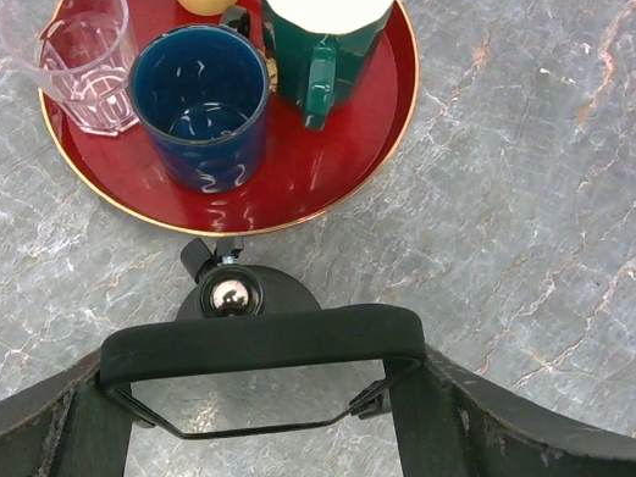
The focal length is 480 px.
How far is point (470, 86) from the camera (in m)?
0.40
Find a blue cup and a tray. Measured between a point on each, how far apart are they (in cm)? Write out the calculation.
Blue cup: at (199, 81), depth ≈ 34.7 cm
Tray: at (310, 171), depth ≈ 37.9 cm
Gap in the image plane ≈ 10.2 cm
Depth gap = 37.9 - 34.7 = 3.2 cm
Straight-line distance = sqrt(gap in the image plane^2 + depth gap^2) = sqrt(10.2^2 + 3.2^2) = 10.7 cm
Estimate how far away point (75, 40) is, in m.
0.36
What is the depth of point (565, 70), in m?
0.41
